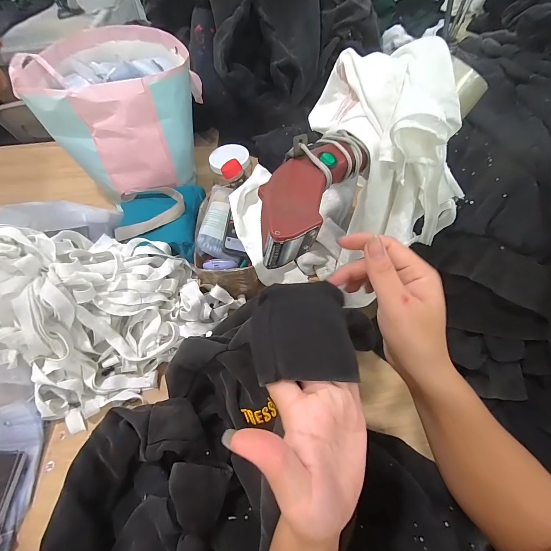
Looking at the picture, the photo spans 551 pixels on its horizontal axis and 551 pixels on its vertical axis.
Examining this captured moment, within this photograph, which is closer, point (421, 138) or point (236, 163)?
point (421, 138)

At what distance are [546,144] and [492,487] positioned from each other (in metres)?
0.414

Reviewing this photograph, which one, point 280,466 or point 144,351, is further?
point 144,351

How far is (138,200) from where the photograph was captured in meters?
0.580

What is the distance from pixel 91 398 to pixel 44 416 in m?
0.064

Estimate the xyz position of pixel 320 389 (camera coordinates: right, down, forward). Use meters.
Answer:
(0.032, 0.080, 0.201)

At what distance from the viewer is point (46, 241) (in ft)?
1.277

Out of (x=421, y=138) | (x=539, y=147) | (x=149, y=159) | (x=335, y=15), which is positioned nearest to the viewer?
(x=421, y=138)

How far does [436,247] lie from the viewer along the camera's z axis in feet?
1.409

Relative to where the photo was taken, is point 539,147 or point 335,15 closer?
point 539,147

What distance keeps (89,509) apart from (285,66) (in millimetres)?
855

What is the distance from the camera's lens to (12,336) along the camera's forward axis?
0.372 metres

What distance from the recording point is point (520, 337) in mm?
385

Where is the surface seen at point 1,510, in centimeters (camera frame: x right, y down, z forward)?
(-35.6, 30.4, 37.1)

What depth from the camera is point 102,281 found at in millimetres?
407

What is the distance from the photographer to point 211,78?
714 millimetres

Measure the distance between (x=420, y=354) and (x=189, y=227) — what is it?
44.7 cm

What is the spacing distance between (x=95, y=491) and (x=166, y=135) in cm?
58.3

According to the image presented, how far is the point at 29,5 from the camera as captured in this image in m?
1.649

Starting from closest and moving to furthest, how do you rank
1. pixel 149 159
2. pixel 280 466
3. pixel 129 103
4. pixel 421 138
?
pixel 280 466, pixel 421 138, pixel 129 103, pixel 149 159

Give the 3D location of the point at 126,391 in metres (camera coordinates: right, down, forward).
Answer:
(-0.233, 0.183, 0.450)

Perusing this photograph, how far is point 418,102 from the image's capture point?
29.9 cm

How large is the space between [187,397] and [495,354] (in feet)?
1.458
